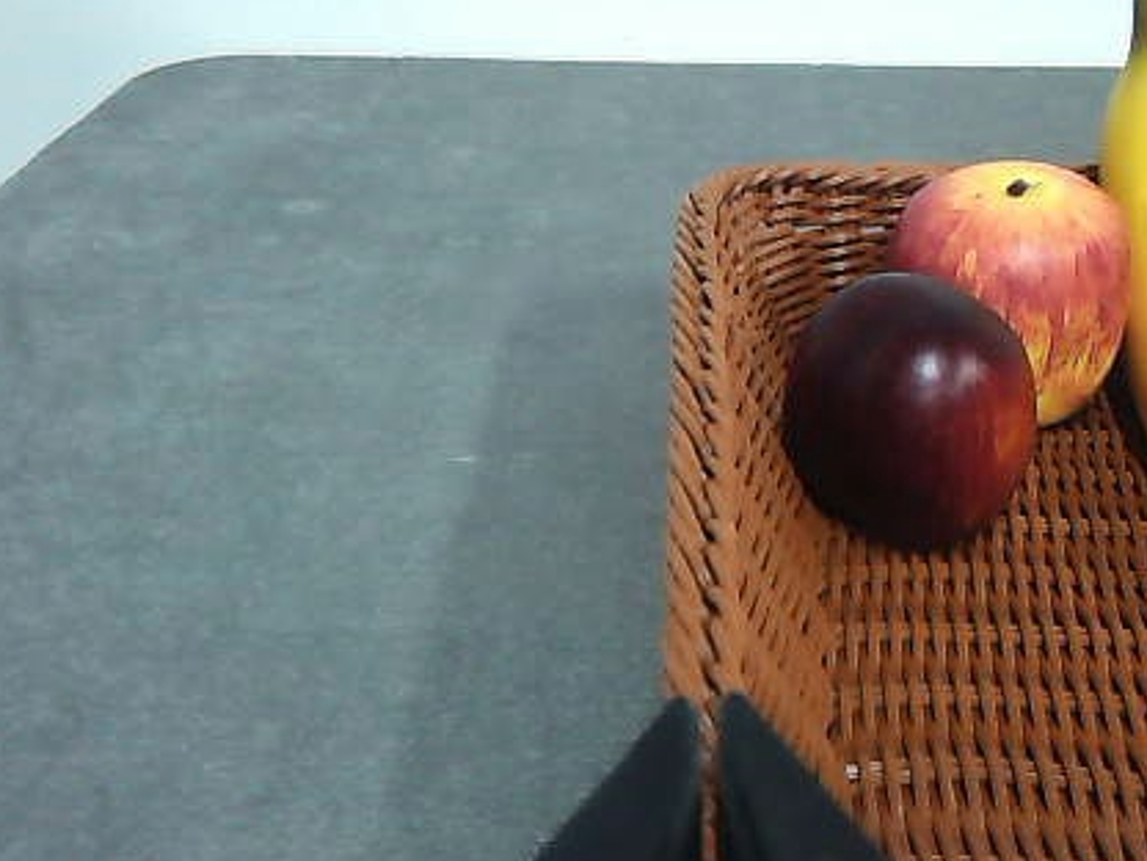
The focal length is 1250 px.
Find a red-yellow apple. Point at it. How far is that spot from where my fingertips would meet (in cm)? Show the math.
Where the fingertips would meet: at (720, 733), depth ≈ 12.3 cm
Red-yellow apple: at (1016, 230), depth ≈ 34.0 cm
Ahead = object depth - fingertip depth = 34.0 - 12.3 = 21.7 cm
Right of the fingertips ≈ 8.2 cm
Down from the fingertips ≈ -8.5 cm
Distance = √(ahead² + right² + down²) = √(21.7² + 8.2² + (-8.5)²) = 24.7 cm
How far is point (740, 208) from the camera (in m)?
0.394
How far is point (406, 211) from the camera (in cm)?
52.2
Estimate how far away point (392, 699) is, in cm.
28.8
